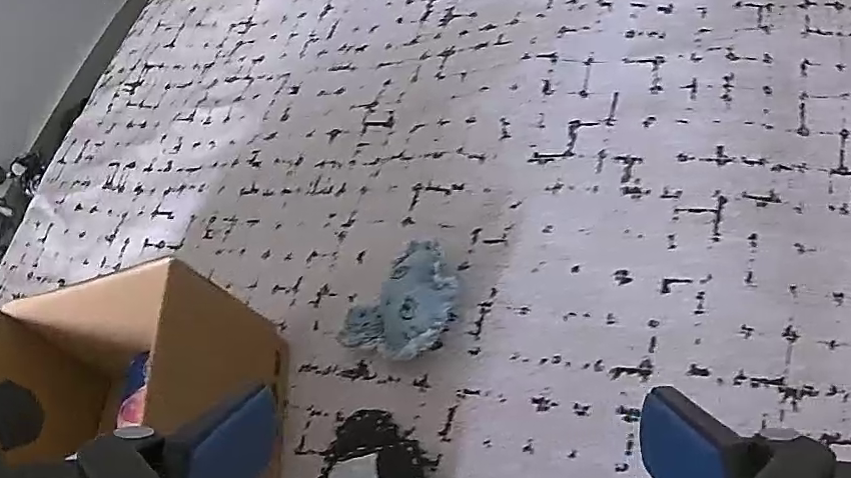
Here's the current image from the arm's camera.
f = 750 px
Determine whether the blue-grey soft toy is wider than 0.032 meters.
Yes.
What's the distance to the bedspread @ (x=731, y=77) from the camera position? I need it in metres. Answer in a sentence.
Its depth is about 0.363 meters.
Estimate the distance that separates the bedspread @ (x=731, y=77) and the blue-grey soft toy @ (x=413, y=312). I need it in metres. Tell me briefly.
About 0.200 meters apart.
